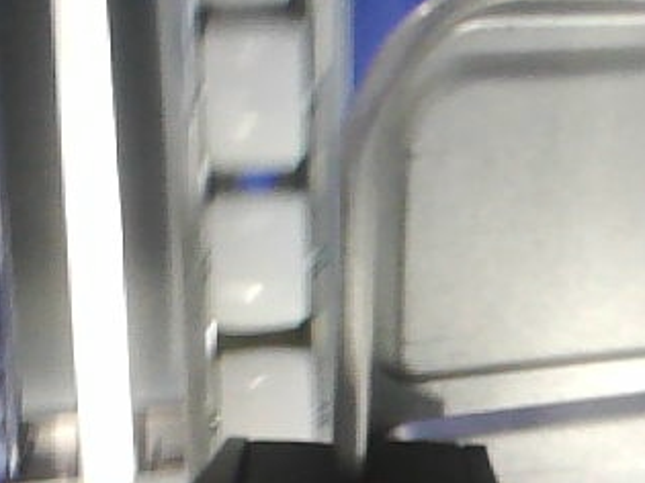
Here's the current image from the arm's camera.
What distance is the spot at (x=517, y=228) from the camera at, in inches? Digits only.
5.1

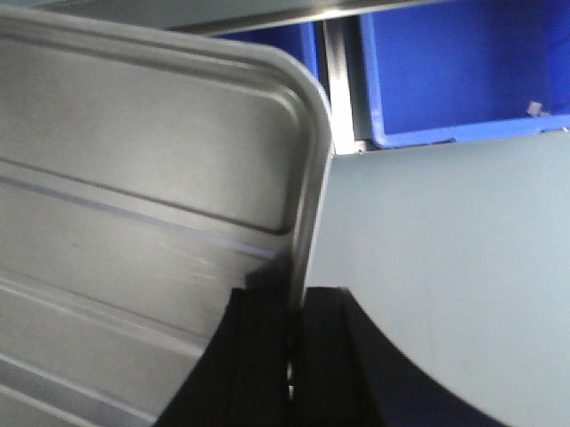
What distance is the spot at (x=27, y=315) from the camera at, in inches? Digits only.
6.3

